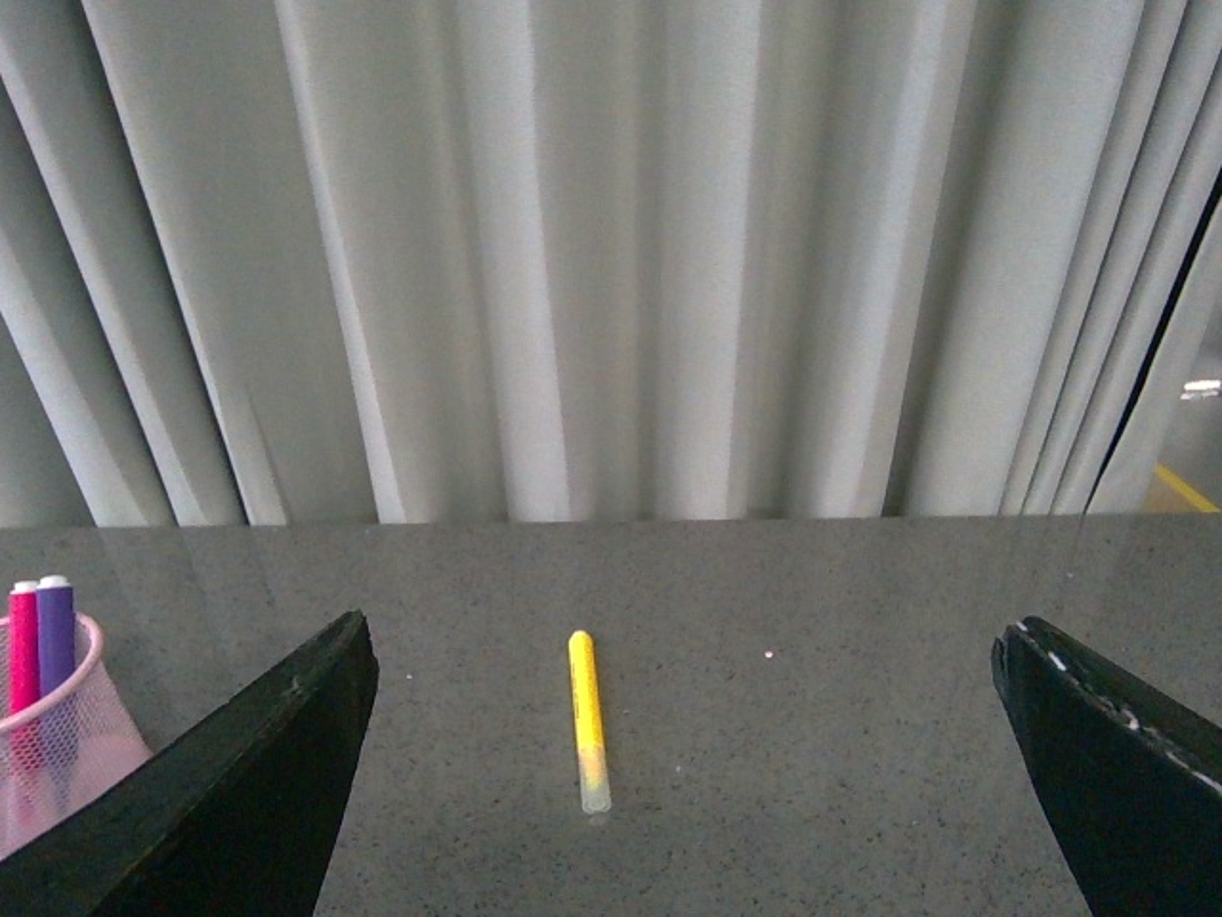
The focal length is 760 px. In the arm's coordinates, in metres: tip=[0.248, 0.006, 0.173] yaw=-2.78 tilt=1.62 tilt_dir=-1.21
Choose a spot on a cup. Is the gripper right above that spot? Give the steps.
Cup: pixel (48, 747)
Going straight down, the gripper lands: below the picture
Gap right in the picture ≈ -0.279 m
Gap up in the picture ≈ 0.176 m
Picture right, in the arm's axes = (cos(yaw), sin(yaw)) = (cos(-2.78), sin(-2.78)) = (-0.935, -0.354)
Picture up, in the arm's axes = (-sin(yaw), cos(yaw)) = (0.354, -0.935)
Move = gap right × picture right + gap up × picture up = -0.279 × (-0.935, -0.354) + 0.176 × (0.354, -0.935) = (0.323, -0.066) m
Goal = tip + move = (0.248, 0.006) + (0.323, -0.066) = (0.571, -0.060) m
Distance to move = √(0.323² + (-0.066)²) = 0.330 m
Lined up (within 0.02 m)? 0.330 ≥ 0.02, so no
